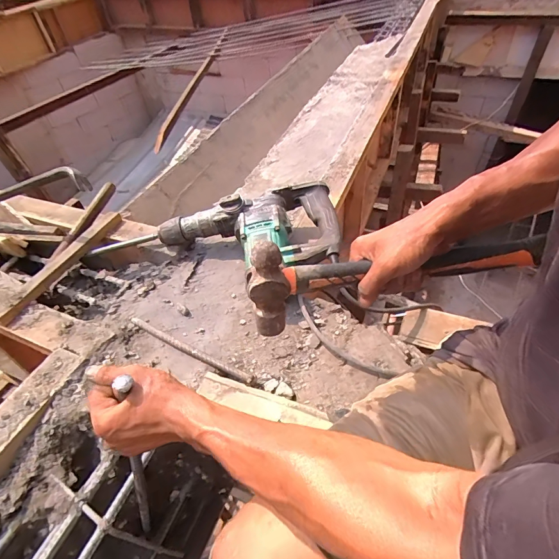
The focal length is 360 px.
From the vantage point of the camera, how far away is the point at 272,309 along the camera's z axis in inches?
16.09

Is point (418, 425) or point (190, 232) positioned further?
point (190, 232)

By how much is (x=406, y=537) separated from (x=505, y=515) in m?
0.06

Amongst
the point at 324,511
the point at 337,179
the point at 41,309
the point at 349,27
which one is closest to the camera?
the point at 324,511

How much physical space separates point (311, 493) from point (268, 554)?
6.05 inches

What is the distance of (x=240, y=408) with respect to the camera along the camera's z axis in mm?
522

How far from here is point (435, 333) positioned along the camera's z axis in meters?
0.64

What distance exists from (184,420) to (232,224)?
449 mm

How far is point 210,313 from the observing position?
0.67 metres

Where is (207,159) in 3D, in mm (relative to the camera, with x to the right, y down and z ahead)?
(-242, -403, 1213)

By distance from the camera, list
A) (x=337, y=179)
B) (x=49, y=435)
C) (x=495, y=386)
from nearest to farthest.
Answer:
(x=495, y=386)
(x=49, y=435)
(x=337, y=179)

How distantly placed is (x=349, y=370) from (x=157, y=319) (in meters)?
0.35

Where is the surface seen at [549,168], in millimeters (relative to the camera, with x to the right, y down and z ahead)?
(274, -112, 367)

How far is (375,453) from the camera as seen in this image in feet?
0.88

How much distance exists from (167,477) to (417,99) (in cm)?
200.8

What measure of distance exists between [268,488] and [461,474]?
5.46 inches

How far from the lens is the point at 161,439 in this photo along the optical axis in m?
0.37

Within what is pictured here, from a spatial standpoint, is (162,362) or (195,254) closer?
(162,362)

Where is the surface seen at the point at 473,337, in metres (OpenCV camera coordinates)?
(0.224, 0.067, 0.418)

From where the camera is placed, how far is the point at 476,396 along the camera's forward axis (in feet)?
1.22

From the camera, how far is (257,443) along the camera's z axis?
29.7 centimetres

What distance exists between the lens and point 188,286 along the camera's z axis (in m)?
0.72
